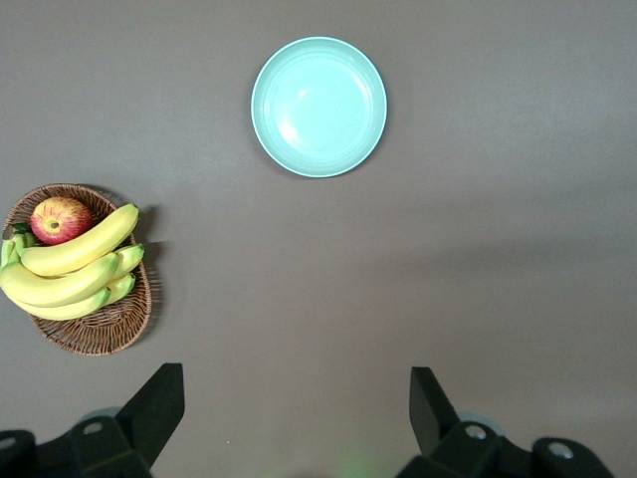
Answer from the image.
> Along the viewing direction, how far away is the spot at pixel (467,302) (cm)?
Maybe 64.2 centimeters.
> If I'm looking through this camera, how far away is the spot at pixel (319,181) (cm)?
Depth: 60.5 centimeters.
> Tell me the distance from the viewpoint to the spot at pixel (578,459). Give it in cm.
The camera is 9.2 centimeters from the spot at pixel (578,459).
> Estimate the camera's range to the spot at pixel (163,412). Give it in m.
The spot at pixel (163,412) sits about 0.132 meters away.
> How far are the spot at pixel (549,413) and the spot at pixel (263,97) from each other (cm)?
Around 72.4 centimeters.
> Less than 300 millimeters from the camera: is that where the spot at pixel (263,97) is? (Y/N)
N
